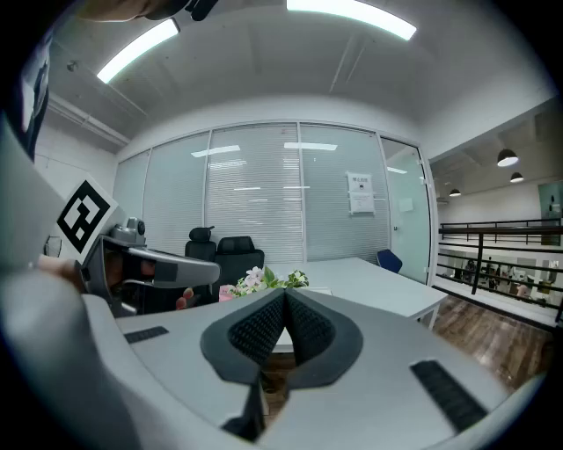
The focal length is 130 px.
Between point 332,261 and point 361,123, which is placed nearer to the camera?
point 332,261

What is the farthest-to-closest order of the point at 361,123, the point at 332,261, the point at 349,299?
the point at 361,123
the point at 332,261
the point at 349,299

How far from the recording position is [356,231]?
4.510 feet

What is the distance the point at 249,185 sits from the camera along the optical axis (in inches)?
54.43

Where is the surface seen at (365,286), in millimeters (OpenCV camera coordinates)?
(482, 368, 672)

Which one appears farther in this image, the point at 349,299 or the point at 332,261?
the point at 332,261

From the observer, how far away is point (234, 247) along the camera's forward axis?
1227mm

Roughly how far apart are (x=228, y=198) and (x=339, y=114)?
6.014 ft

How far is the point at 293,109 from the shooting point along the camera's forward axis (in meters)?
1.431

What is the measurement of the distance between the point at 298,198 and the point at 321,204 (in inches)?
10.02

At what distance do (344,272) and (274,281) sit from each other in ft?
2.271

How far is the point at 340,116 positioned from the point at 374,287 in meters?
2.011

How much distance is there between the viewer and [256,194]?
1378 mm

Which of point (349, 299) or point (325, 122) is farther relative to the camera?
point (325, 122)

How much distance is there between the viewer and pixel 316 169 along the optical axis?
1398 millimetres

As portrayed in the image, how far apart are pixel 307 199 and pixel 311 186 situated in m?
0.147

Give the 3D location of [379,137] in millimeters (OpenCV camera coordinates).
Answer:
(1332, -1205, 1419)

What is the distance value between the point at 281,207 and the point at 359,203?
2.883ft

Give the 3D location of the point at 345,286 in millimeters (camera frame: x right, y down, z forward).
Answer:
(369, 374, 716)

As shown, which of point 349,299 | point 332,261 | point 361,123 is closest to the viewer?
point 349,299

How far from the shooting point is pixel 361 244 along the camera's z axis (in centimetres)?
136.7

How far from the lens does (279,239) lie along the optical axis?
4.459ft

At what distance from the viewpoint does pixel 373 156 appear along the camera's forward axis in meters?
1.415
